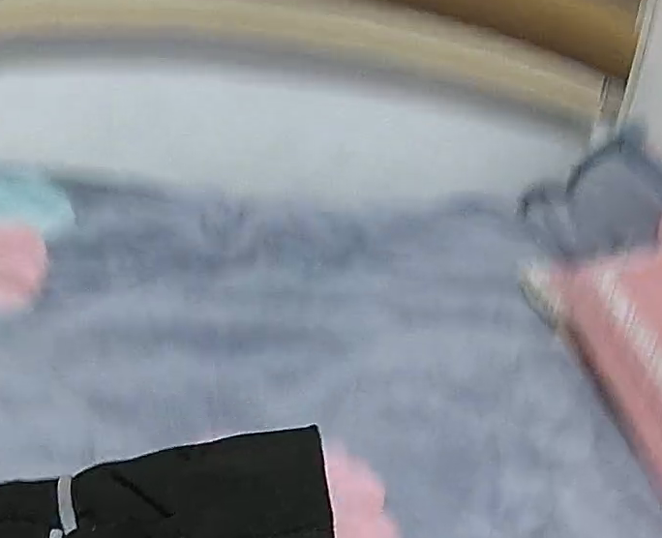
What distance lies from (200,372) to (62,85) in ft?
1.41

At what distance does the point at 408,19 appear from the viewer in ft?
2.30

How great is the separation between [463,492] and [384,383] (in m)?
0.12

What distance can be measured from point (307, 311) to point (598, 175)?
18.79 inches

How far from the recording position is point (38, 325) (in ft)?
1.58

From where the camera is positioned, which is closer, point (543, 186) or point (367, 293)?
point (367, 293)

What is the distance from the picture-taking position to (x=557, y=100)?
2.590 feet

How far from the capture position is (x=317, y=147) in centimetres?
77.5

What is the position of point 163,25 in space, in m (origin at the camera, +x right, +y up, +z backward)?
(-0.181, 0.292, -0.636)

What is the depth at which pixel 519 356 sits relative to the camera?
0.58m

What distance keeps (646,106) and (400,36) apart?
0.37 m

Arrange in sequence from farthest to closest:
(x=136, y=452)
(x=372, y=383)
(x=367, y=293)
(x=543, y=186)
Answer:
(x=543, y=186) → (x=367, y=293) → (x=372, y=383) → (x=136, y=452)

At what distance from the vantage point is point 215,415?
425 millimetres

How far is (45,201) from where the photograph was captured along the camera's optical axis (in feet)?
2.15

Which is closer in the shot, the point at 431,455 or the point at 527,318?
the point at 431,455

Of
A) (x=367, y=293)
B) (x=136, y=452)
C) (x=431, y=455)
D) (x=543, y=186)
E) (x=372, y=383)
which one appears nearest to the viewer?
(x=136, y=452)

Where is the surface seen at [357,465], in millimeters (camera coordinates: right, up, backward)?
(20, -137, -403)

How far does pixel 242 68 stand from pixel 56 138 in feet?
0.80

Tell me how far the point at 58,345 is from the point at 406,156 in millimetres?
523

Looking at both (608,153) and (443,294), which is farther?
(608,153)

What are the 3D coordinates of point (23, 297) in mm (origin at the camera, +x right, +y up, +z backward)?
(-290, -15, -516)

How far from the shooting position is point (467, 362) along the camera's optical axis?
0.55 metres

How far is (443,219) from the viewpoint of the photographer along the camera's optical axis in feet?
2.53
